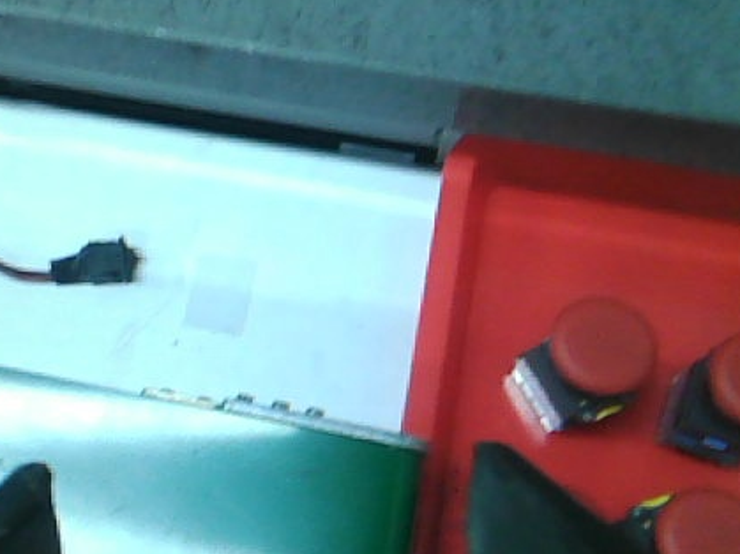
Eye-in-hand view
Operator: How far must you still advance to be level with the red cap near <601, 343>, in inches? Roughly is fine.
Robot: 8in more.
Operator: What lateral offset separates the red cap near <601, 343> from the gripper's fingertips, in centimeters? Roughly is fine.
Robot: Looks like 12cm right.
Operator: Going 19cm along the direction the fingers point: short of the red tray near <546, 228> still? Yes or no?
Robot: Yes.
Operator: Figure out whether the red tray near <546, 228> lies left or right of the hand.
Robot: Right, as far as I can tell.
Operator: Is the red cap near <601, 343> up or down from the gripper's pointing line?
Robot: Go down.
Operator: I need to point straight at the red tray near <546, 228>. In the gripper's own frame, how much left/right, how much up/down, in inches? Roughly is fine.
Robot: Move 5in right and 2in down.
